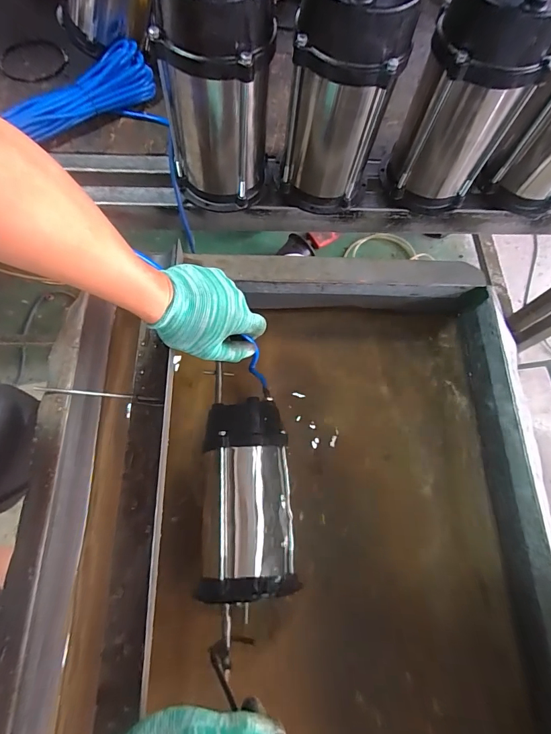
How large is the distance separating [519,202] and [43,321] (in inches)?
54.74

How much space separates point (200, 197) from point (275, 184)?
0.375ft

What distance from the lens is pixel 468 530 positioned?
540mm

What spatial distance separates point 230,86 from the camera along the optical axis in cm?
36.7

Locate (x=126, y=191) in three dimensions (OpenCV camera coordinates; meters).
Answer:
(-0.217, -0.257, 0.538)

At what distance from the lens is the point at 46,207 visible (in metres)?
0.248

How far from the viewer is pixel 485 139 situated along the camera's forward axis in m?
0.442

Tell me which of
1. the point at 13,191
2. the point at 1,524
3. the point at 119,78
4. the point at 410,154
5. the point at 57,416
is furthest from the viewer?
the point at 1,524

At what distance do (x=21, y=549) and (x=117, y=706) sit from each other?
0.173 metres

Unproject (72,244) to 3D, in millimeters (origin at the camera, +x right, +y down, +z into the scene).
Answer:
(-151, -92, 276)

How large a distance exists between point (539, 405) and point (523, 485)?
1006 millimetres

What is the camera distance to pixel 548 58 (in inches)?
14.21

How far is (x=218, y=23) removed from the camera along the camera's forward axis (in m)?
0.323

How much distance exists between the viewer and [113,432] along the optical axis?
57.0 centimetres

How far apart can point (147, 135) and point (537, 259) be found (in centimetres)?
146.5

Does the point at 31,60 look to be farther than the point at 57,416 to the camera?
Yes

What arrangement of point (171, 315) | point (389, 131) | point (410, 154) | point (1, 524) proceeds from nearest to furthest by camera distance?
point (171, 315) < point (410, 154) < point (389, 131) < point (1, 524)

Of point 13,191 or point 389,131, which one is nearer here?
point 13,191

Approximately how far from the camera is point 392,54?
353 mm

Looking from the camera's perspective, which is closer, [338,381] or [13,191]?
[13,191]

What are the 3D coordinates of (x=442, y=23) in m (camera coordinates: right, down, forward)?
(0.180, -0.372, 0.382)

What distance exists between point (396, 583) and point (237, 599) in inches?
9.22

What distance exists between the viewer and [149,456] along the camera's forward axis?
0.430 m
